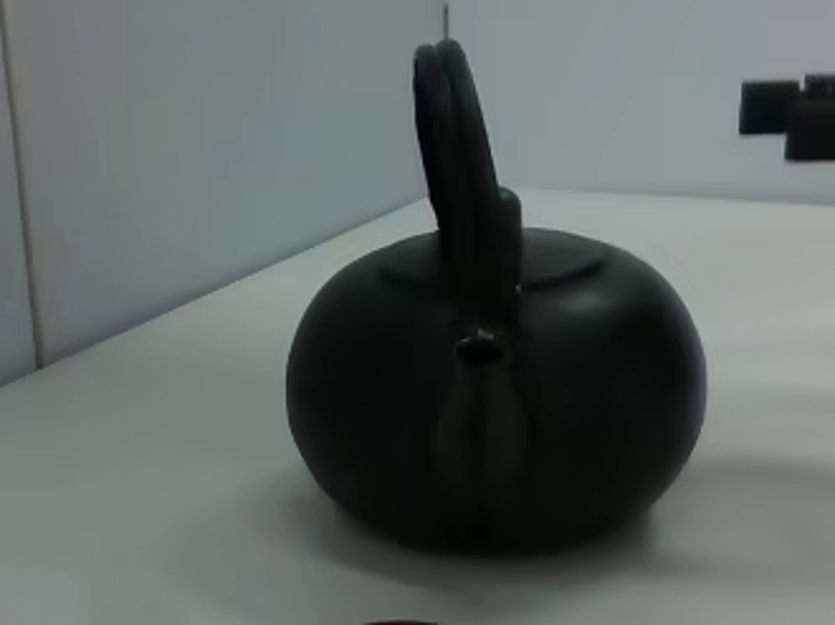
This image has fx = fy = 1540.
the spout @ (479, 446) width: 2.5 centimetres
